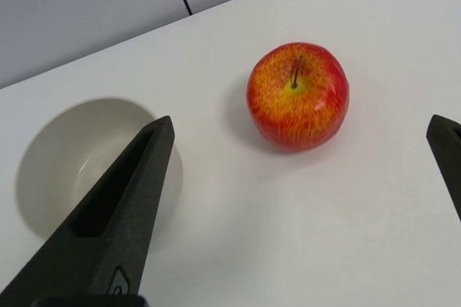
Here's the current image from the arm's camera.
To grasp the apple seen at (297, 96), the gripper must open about 74 mm.
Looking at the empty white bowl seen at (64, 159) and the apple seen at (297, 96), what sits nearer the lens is the apple.
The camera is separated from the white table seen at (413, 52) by 327 mm.
